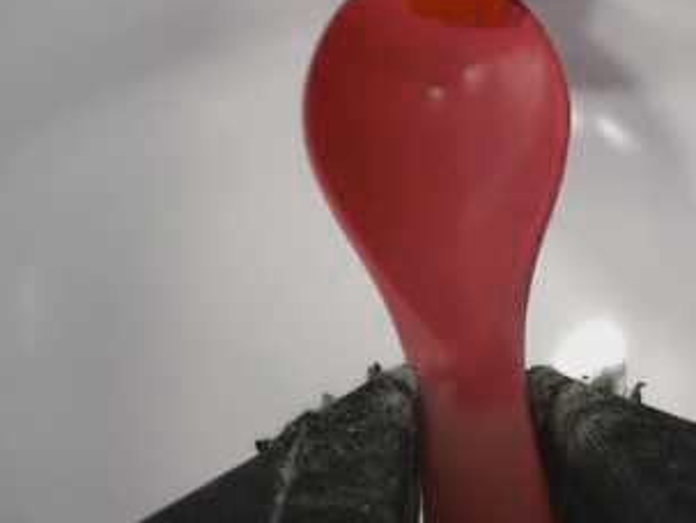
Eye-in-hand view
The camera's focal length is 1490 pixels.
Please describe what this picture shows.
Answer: The picture shows a close view of a red spoon held between two dark, worn gripper fingers against a blurry, glossy whitish background.
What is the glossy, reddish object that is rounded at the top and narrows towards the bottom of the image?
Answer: A spoon
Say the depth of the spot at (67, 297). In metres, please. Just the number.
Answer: 0.239
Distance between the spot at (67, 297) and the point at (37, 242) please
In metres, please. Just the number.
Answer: 0.011
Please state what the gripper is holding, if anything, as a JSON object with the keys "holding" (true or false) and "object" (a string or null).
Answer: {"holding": true, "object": "red spoon"}
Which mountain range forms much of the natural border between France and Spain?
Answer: The Pyrenees
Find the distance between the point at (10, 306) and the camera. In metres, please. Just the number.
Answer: 0.229
